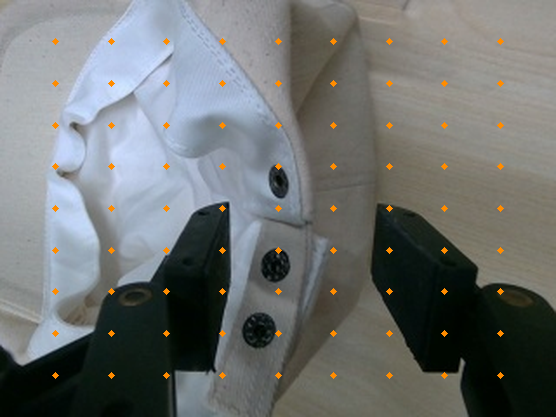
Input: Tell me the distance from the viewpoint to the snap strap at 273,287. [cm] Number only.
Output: 9.0
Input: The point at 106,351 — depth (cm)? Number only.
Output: 5.3
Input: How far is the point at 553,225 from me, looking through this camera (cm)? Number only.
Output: 16.0
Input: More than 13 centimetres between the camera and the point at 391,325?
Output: yep
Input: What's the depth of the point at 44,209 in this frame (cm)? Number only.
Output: 24.0
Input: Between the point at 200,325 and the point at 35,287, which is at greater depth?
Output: point at 35,287
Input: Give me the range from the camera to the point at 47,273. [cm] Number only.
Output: 22.2
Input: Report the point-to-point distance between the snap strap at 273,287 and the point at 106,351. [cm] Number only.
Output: 4.4
